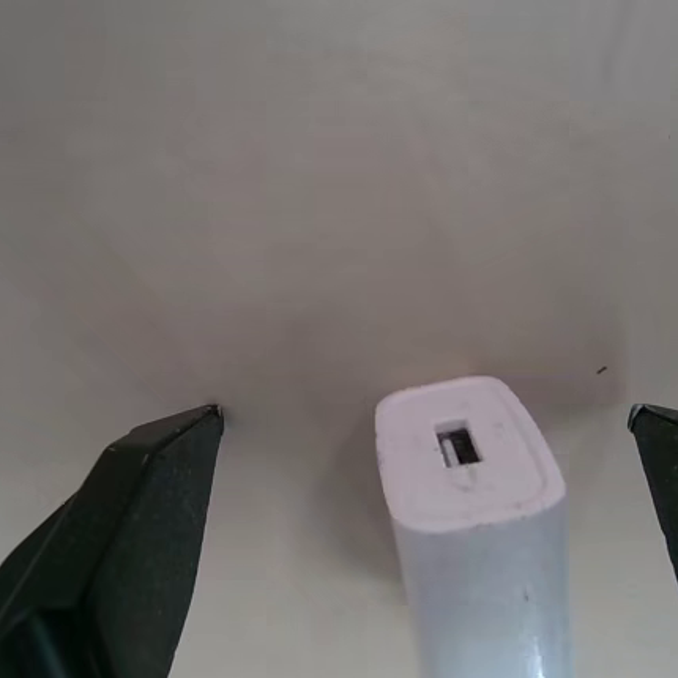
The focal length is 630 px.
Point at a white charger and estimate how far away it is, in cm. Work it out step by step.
Pixel: (469, 506)
Edge pixels: (405, 583), (567, 553)
Size in pixels = √((567 - 405)² + (583 - 553)²) = 165 px
Physical size ≈ 2.2 cm
Distance = focal length × physical size / size in pixels = 630 × 2.2 / 165 = 8.4 cm
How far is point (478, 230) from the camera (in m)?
0.089
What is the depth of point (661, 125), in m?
0.083
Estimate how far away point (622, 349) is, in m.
0.099
